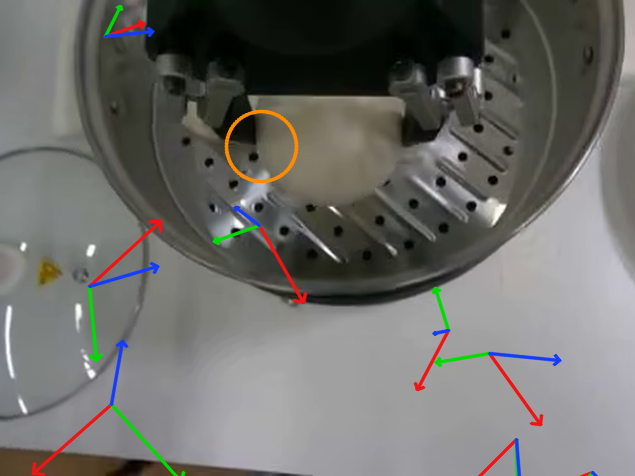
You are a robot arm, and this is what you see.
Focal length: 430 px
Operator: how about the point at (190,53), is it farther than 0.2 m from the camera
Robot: No
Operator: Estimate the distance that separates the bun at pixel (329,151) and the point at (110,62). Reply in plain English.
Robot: Best guess: 0.148 m.
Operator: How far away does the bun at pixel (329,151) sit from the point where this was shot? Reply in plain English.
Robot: Its depth is about 0.228 m.
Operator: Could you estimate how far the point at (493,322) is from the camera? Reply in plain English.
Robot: That's 0.390 m.
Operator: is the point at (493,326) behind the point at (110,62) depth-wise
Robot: Yes
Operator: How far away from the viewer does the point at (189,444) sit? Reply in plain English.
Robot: Somewhere near 0.429 m.
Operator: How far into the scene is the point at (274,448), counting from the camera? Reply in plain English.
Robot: About 0.411 m from the camera.
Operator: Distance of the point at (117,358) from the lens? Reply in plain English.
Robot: The point at (117,358) sits about 0.458 m away.
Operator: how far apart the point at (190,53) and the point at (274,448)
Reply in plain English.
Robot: Roughly 0.369 m in a straight line.
